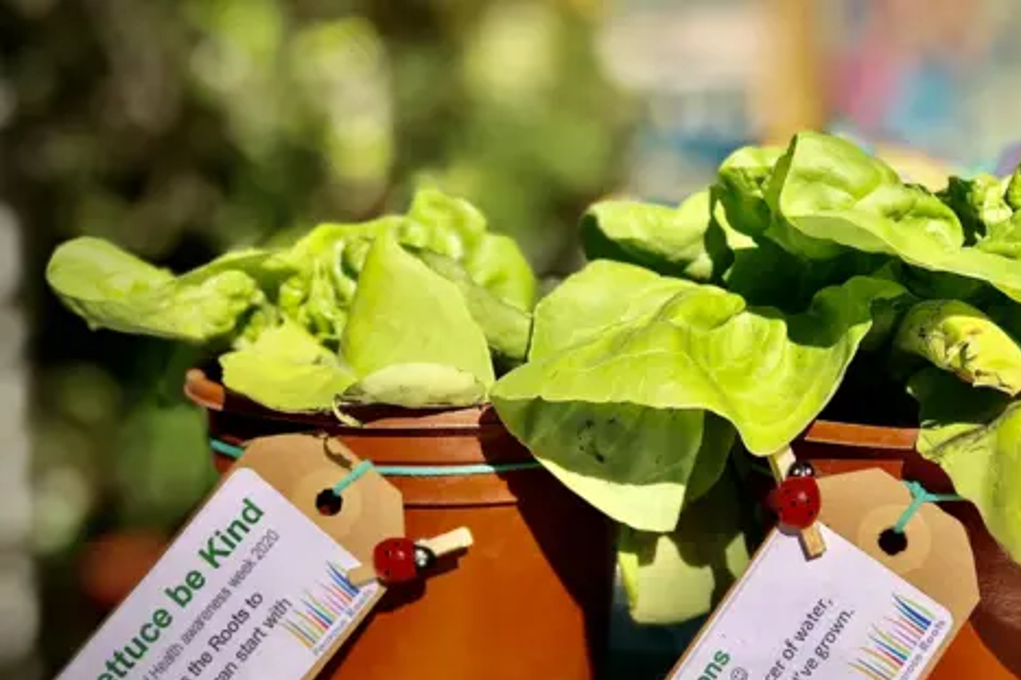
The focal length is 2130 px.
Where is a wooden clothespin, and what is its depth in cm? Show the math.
Pixel: (409, 558)
Edges: (350, 578), (471, 534)
Size in pixels = √((471 - 350)² + (578 - 534)²) = 129 px
True size ≈ 2.9 cm
Depth = focal length × true size / size in pixels = 2130 × 2.9 / 129 = 47.9 cm
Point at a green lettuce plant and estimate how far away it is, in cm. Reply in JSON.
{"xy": [952, 350], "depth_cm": 44.2}
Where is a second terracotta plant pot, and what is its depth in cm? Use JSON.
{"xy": [462, 617], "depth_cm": 49.7}
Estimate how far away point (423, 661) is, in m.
0.497
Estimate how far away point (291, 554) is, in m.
0.484
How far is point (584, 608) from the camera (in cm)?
51.9
